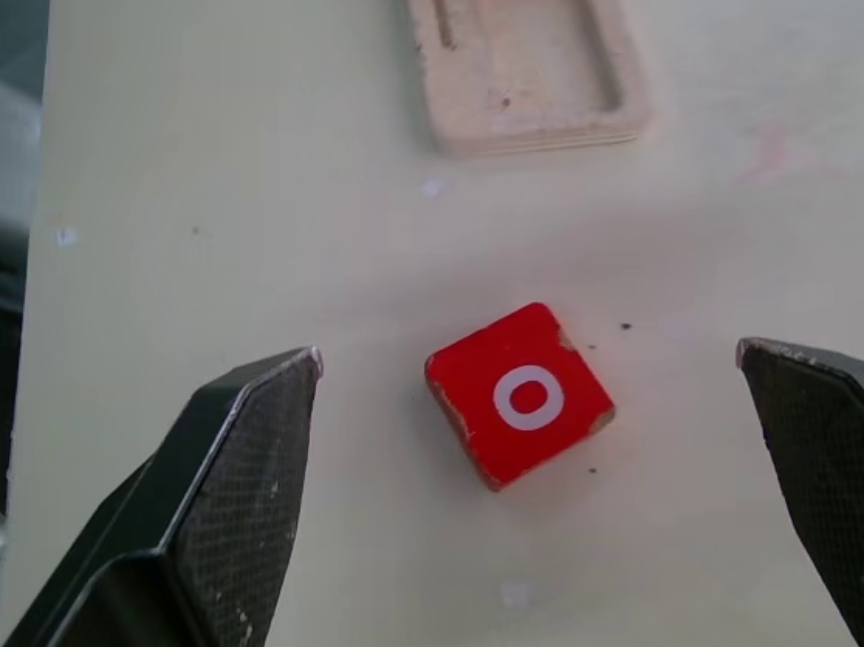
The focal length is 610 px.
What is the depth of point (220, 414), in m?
0.070
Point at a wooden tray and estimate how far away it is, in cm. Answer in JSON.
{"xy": [527, 50], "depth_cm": 17.3}
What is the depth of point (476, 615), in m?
0.119
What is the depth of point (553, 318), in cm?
13.7
